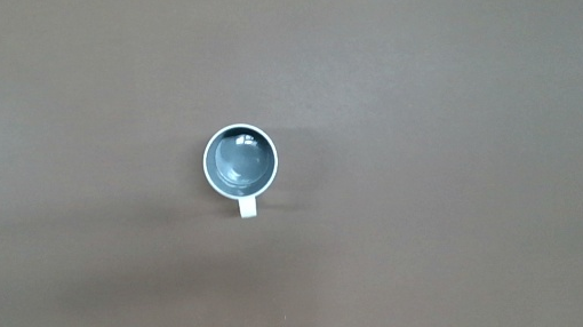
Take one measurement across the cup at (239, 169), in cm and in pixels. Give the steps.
Physical span ~ 8.9 cm
Edge pixels: (218, 191), (270, 140)
Span in the image = sqrt((270 - 218)**2 + (191 - 140)**2) = 73 px
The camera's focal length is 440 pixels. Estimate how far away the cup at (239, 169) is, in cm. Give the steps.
Depth = focal length * physical span / span in the image = 440 * 8.9 / 73 = 53.6 cm
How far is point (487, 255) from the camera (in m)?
0.59
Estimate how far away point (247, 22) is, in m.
0.54
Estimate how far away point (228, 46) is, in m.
0.55
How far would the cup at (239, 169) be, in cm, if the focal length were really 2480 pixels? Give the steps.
Depth = focal length * physical span / span in the image = 2480 * 8.9 / 73 = 302.4 cm
